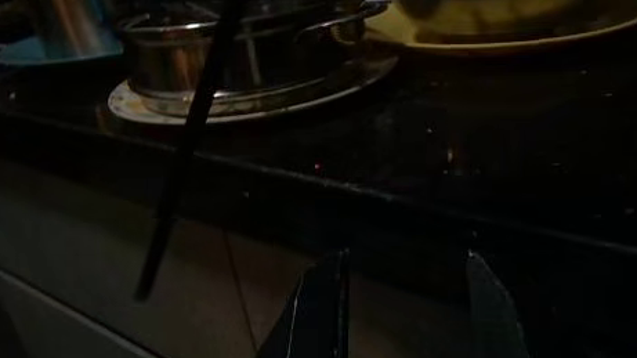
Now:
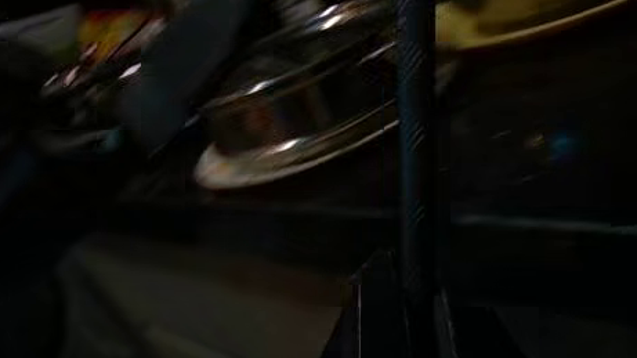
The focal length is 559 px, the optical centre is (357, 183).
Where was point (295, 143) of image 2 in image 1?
[220, 94]
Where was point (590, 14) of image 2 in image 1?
[526, 46]
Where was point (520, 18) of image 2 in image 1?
[462, 34]
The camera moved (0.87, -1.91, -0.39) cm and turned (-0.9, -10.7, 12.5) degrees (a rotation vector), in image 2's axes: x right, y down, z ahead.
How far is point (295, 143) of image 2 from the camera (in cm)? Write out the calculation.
Same point in image 1: (220, 94)
Lens distortion: small
With the camera's turn undone = (220, 94) rotated by (0.9, 10.7, -12.5) degrees = (310, 108)
Shift in y = 108 - 143 = -35 px
Pixels from centre = 108 - 183 = -75 px
Depth = (focal length * move down - pixels from centre * move ahead) / shift = (559 * (-1.91) - (-75) * (-0.39)) / (-35) = (-1067.69 - 29.25) / (-35) = -1096.94 / (-35) = 31.3 cm
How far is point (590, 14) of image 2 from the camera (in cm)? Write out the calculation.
Same point in image 1: (526, 46)
Lens distortion: small
With the camera's turn undone = (526, 46) rotated by (0.9, 10.7, -12.5) degrees = (610, -22)
Shift in y = -22 - 14 = -36 px
Pixels from centre = -22 - 183 = -205 px
Depth = (focal length * move down - pixels from centre * move ahead) / shift = (559 * (-1.91) - (-205) * (-0.39)) / (-36) = (-1067.69 - 79.95) / (-36) = -1147.64 / (-36) = 31.9 cm
